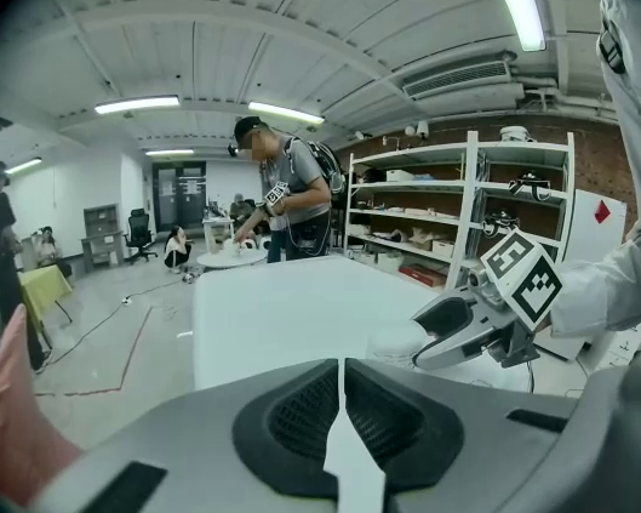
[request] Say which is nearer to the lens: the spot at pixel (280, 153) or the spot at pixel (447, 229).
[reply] The spot at pixel (280, 153)
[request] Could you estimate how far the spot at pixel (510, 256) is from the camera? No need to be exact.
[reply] About 14 cm
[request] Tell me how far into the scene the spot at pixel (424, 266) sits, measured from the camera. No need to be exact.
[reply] About 266 cm
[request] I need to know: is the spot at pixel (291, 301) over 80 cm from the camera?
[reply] No
